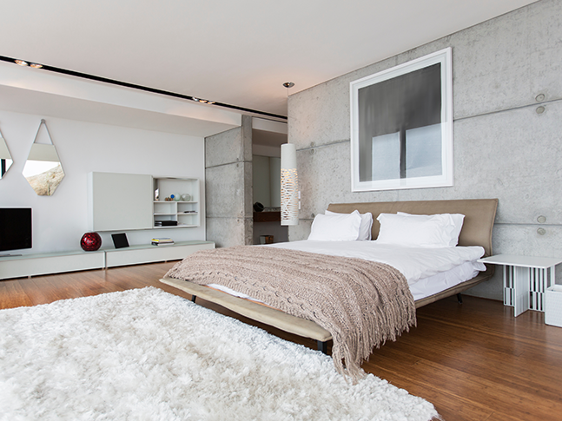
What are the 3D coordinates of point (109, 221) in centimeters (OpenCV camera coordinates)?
(-291, 19, 601)

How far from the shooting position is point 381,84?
170 inches

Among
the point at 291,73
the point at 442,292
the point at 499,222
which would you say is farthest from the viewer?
the point at 291,73

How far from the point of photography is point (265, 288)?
230cm

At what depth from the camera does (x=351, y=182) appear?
4.67 metres

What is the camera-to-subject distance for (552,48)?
3.02 metres

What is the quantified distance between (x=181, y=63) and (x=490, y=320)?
4339 mm

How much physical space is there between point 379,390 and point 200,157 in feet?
21.6

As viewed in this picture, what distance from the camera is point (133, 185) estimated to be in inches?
247

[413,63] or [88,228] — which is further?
[88,228]

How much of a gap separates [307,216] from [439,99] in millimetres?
2419

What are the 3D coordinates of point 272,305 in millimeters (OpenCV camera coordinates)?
(-53, 594, 2201)

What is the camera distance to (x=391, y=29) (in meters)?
3.60

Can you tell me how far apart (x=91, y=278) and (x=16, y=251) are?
147 cm

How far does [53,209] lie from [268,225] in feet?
14.7

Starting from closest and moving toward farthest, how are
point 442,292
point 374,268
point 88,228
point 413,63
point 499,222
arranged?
point 374,268 → point 442,292 → point 499,222 → point 413,63 → point 88,228

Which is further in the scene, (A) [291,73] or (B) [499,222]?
(A) [291,73]

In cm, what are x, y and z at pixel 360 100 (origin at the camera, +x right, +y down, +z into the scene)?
(104, -145, 458)

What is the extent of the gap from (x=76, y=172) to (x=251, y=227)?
3123 mm

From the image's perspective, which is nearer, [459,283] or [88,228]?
[459,283]

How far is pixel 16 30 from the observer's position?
11.7 ft

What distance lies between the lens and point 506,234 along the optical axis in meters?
3.33

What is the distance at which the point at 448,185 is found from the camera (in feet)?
12.1
